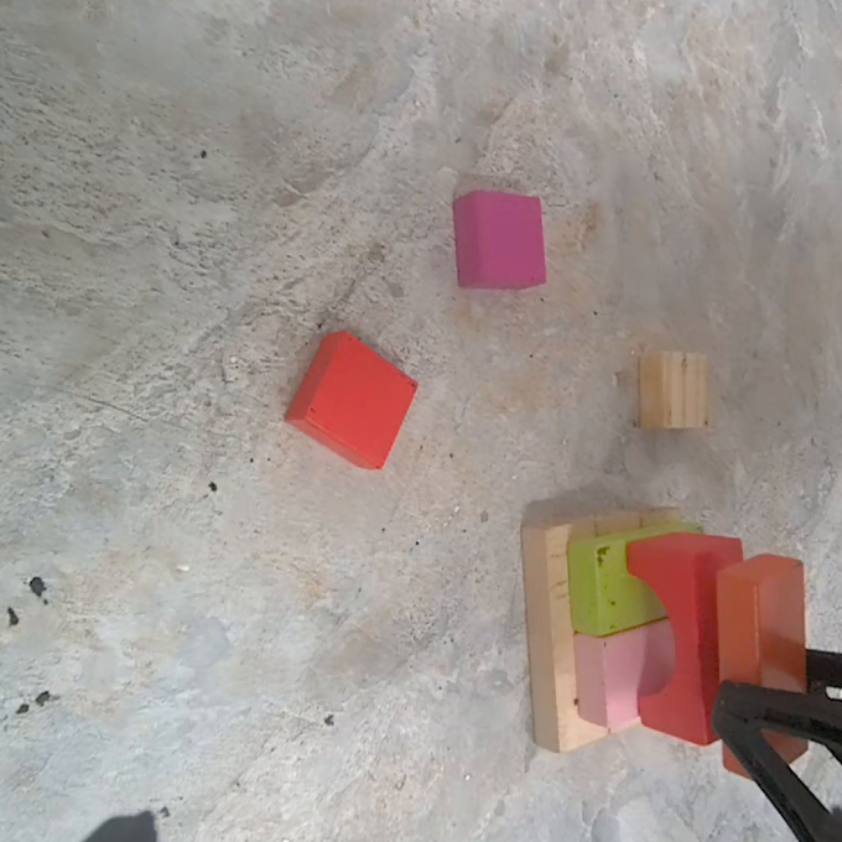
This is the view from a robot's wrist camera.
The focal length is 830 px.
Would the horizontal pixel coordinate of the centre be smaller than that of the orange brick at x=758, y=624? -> Yes
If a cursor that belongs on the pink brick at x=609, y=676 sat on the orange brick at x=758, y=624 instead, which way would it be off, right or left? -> Right
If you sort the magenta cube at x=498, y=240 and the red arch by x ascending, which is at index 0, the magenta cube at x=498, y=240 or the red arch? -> The magenta cube
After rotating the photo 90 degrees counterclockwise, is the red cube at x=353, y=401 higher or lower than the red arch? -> Lower
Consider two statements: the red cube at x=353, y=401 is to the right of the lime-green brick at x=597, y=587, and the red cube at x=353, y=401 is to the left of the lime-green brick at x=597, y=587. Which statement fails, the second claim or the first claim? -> The first claim
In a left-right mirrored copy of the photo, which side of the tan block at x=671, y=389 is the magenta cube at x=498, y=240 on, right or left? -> Right
